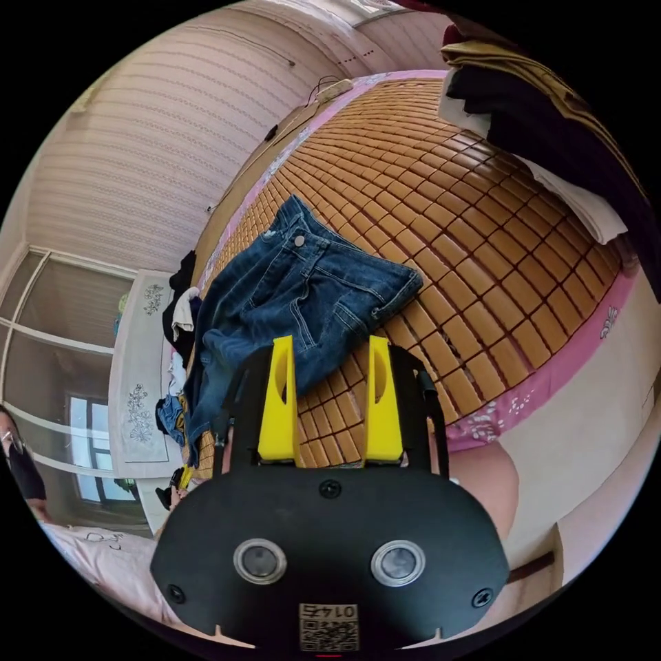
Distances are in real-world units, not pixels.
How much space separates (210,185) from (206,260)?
943 mm

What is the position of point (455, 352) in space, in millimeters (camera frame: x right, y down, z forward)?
(116, 14, 161)

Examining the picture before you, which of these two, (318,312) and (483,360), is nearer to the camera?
(483,360)

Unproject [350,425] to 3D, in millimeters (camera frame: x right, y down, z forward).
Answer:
(22, 107, 223)

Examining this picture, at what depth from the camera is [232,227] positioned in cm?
74.9

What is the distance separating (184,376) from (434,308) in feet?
3.89

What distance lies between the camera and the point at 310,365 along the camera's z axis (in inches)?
9.28

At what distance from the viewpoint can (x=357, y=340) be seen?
21.8cm

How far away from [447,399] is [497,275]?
12.9 centimetres

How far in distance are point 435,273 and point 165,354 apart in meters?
1.94

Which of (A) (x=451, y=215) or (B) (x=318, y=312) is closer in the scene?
(A) (x=451, y=215)

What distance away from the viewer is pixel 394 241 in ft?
0.72

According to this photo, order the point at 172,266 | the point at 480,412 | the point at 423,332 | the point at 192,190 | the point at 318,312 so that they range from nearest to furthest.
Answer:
1. the point at 480,412
2. the point at 423,332
3. the point at 318,312
4. the point at 192,190
5. the point at 172,266

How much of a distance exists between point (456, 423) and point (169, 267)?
105.53 inches

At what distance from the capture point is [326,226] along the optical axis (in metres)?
0.30

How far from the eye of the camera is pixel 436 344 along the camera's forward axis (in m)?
0.17

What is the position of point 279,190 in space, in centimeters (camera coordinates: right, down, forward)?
(-16.9, -46.2, 48.9)

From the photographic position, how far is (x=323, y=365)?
0.23 meters

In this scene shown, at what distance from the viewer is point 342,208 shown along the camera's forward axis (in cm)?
28.6

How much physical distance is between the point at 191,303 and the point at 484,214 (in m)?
1.12

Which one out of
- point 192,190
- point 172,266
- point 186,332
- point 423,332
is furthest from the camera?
point 172,266

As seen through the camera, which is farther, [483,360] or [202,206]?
[202,206]

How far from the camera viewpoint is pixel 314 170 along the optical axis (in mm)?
381
